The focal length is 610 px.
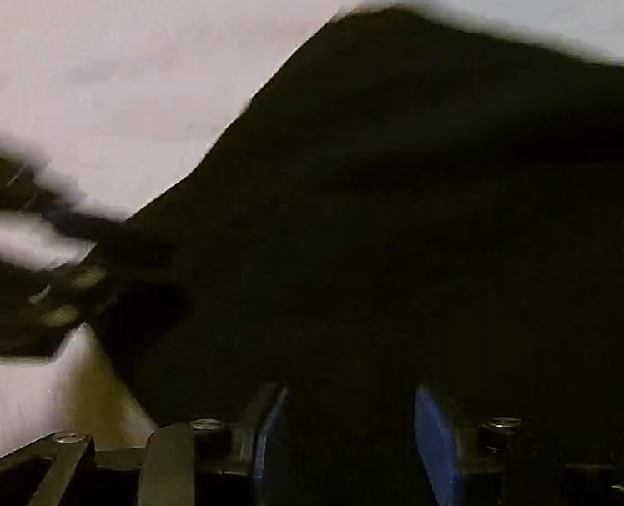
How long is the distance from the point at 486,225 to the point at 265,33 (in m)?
0.28

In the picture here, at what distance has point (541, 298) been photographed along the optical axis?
22.6 cm

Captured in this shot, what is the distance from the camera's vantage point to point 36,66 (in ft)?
1.95

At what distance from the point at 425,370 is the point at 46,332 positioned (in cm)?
14.6

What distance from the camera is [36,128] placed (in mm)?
511

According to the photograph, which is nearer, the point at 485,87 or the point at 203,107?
the point at 485,87

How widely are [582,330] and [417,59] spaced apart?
0.582 ft

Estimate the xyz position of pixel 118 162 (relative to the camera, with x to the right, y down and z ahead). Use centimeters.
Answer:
(-13.9, -6.5, 42.6)

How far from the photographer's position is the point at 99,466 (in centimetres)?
8.4

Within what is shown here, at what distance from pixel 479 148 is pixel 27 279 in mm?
201

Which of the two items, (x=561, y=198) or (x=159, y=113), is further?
(x=159, y=113)

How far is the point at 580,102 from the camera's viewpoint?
258mm

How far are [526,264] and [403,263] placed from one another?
2.06 inches

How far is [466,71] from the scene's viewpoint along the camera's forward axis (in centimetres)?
30.2

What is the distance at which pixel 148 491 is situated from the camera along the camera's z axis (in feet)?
0.25

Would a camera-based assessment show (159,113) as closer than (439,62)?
No

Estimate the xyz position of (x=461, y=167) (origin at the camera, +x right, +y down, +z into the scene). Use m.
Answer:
(0.067, -0.039, 0.271)

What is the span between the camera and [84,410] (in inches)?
12.22

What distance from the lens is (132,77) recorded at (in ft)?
1.62

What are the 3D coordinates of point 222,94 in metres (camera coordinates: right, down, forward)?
(-0.064, -0.111, 0.423)

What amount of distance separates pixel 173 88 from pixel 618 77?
0.32m
